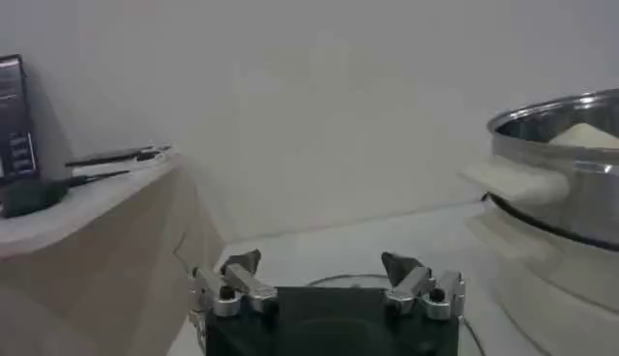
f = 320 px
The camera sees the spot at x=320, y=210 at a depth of 685 mm.
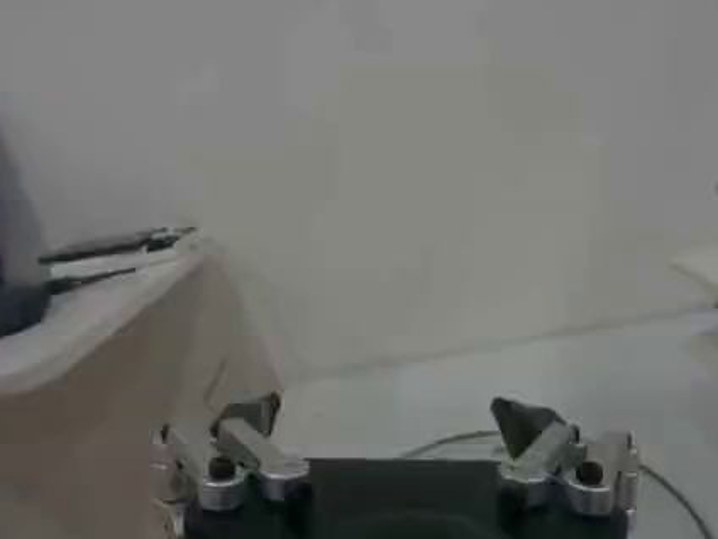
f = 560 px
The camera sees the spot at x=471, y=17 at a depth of 617 mm.
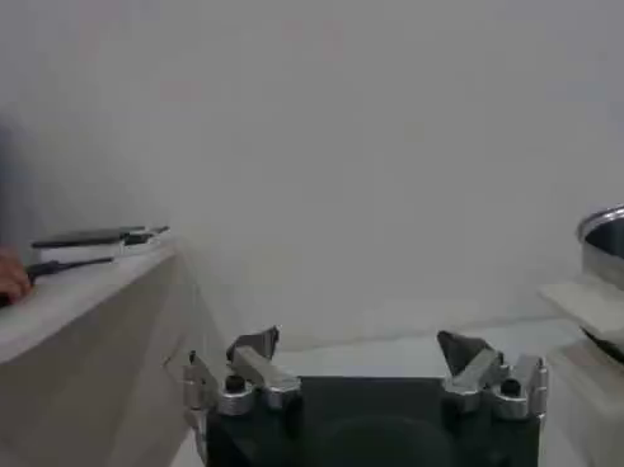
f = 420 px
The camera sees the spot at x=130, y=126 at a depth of 670 mm.
